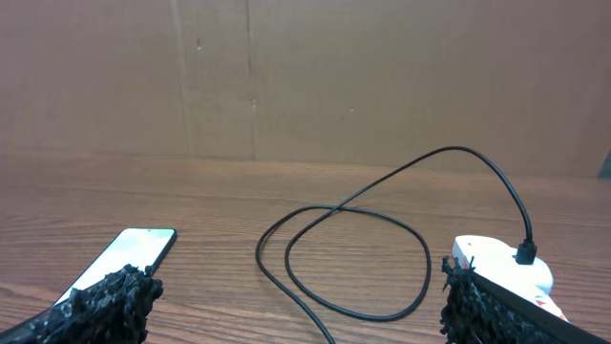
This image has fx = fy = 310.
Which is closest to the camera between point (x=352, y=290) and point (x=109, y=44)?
point (x=352, y=290)
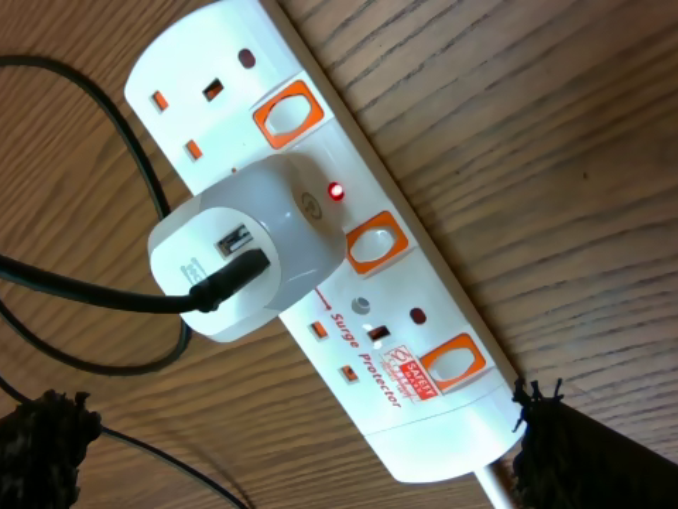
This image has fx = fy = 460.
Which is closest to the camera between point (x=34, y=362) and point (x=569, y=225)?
point (x=569, y=225)
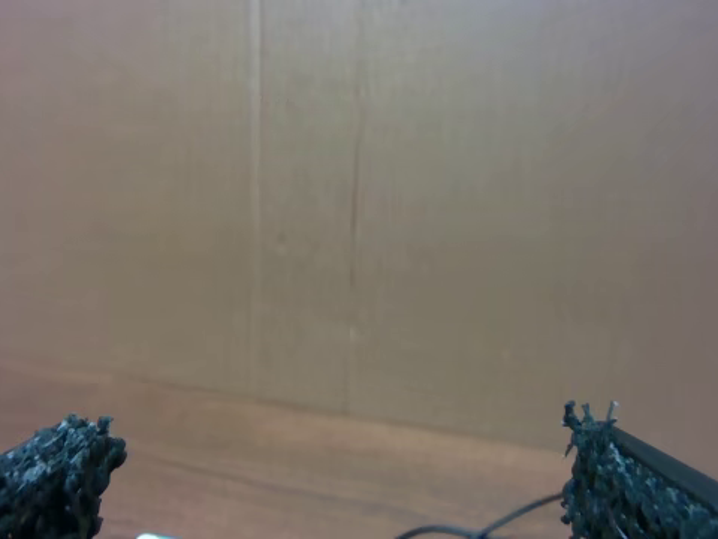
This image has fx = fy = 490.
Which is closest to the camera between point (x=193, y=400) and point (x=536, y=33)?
point (x=536, y=33)
